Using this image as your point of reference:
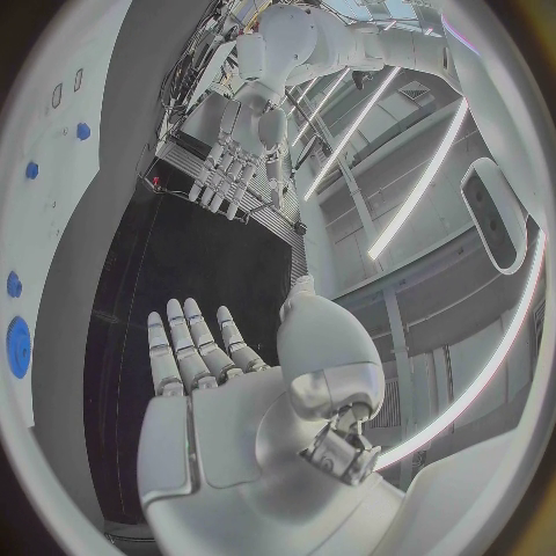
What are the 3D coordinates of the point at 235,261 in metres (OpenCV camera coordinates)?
(-0.266, -0.095, 1.089)

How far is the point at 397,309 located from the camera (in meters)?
1.51

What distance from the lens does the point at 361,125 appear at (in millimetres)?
2620

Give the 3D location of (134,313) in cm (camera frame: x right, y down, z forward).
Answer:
(-66.8, 13.7, 57.5)

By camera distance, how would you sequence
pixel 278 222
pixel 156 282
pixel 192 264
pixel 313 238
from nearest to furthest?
1. pixel 156 282
2. pixel 192 264
3. pixel 278 222
4. pixel 313 238

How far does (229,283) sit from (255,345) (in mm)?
409

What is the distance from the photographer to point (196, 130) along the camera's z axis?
1.517 ft

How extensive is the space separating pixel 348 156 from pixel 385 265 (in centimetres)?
244.2

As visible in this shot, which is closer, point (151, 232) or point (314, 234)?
point (151, 232)

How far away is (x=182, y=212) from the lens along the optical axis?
83.5cm

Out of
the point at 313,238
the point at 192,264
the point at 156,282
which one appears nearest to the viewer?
the point at 156,282

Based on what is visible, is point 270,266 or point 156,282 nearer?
point 156,282

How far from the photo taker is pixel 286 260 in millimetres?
1552

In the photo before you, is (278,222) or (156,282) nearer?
(156,282)

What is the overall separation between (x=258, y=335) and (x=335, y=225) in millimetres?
2726

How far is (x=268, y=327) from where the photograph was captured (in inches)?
48.54

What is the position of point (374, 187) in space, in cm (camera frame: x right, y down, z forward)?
(197.1, -141.5, 246.8)

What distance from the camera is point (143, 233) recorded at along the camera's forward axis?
65.0 centimetres

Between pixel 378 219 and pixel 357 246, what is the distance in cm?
58.7

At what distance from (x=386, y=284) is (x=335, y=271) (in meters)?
1.23

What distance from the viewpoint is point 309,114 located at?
3329mm

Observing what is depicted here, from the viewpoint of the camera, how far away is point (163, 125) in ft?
1.45

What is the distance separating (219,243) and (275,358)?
826 millimetres
